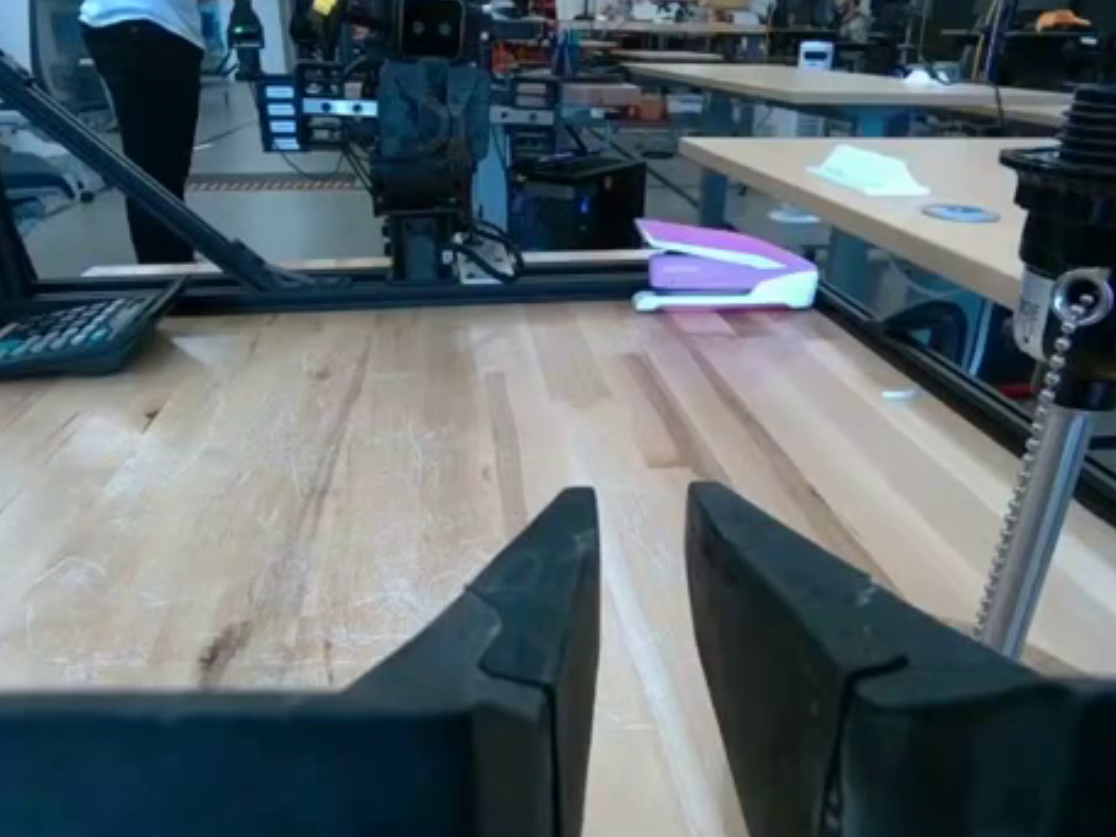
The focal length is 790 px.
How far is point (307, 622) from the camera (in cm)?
34.3
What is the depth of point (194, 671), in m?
0.315
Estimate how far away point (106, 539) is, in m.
0.401
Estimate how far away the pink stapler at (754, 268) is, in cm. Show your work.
Real size: about 16.0 cm
Edge pixels: (650, 265), (817, 271)
Apparent size = sqrt((817 - 650)^2 + (271 - 265)^2) = 167 px
Depth = focal length * real size / apparent size = 790 * 16.0 / 167 = 75.7 cm
